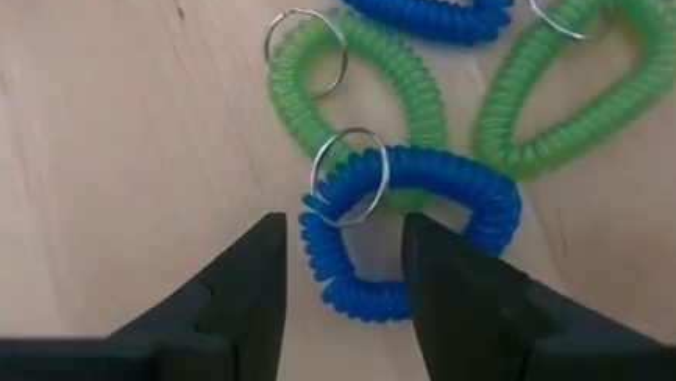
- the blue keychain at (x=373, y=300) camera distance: 12.9 cm.
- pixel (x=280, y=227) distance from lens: 10.0 cm.
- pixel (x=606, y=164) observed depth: 13.6 cm.
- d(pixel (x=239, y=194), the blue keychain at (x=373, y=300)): 4.8 cm.
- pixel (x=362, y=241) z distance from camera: 13.8 cm.
